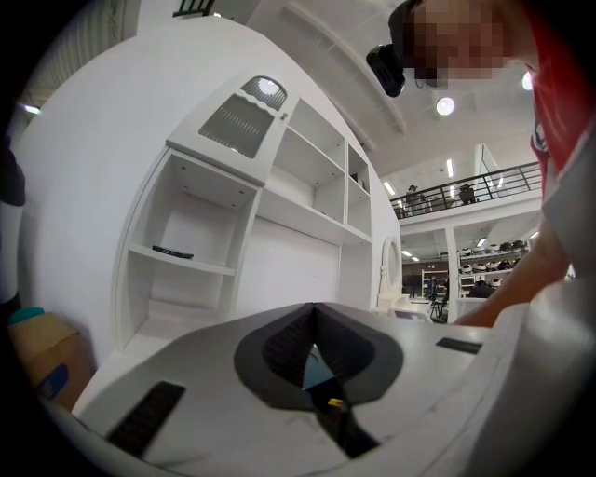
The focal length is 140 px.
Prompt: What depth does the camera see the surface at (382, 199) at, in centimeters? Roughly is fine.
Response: 174 centimeters, roughly.

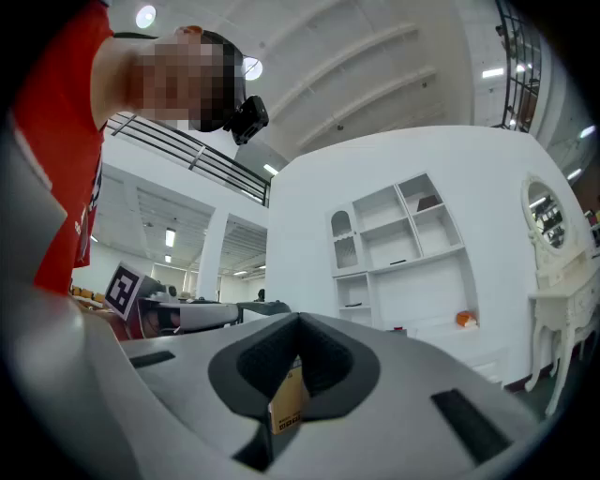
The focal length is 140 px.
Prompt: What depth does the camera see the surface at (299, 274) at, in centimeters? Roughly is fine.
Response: 172 centimeters, roughly.

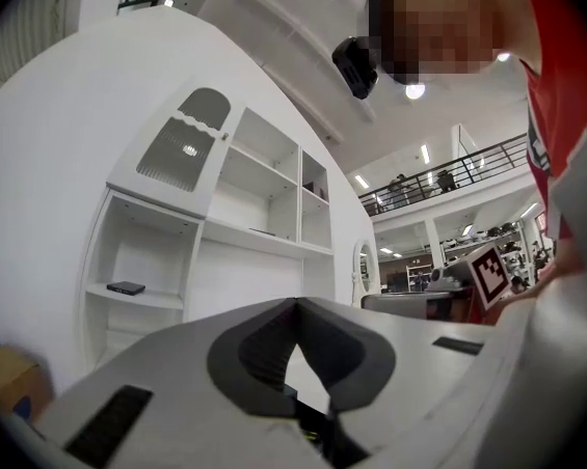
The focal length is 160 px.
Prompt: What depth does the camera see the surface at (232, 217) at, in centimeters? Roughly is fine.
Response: 74 centimeters, roughly.

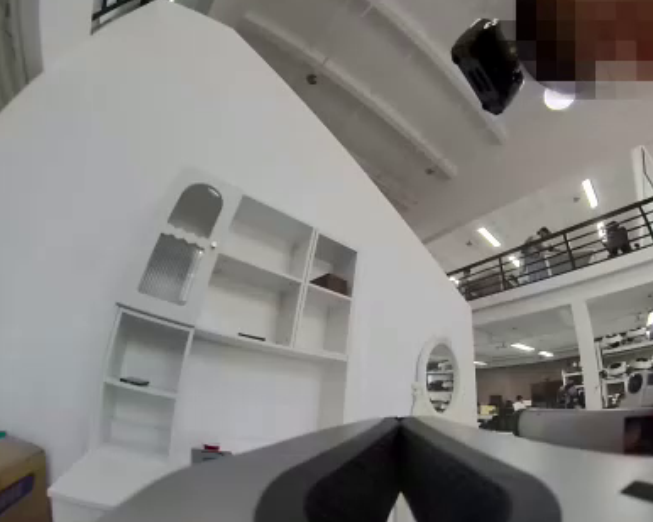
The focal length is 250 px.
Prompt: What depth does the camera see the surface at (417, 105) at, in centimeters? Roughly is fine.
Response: 407 centimeters, roughly.

